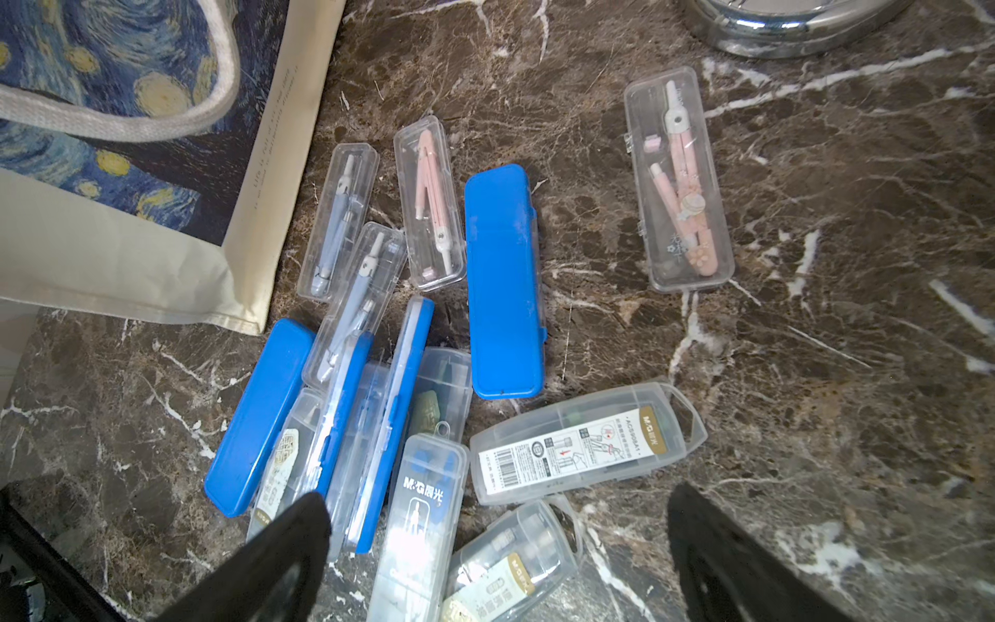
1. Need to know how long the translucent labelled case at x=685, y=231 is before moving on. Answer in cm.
About 14.2 centimetres.
